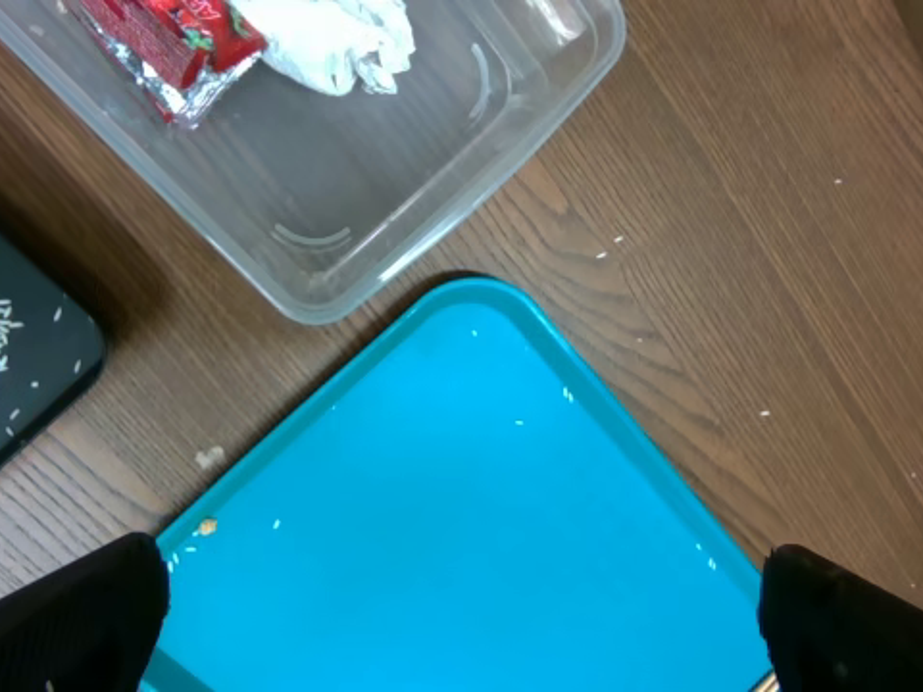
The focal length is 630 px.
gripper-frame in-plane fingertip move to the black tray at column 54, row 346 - Left 19.8 centimetres, then down 5.8 centimetres.
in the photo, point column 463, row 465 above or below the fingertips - Above.
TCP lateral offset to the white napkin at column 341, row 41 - Left 5.6 centimetres.
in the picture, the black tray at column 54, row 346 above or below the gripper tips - Above.
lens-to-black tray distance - 29.8 centimetres.
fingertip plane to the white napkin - 23.9 centimetres.
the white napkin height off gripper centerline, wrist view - Up 7.4 centimetres.
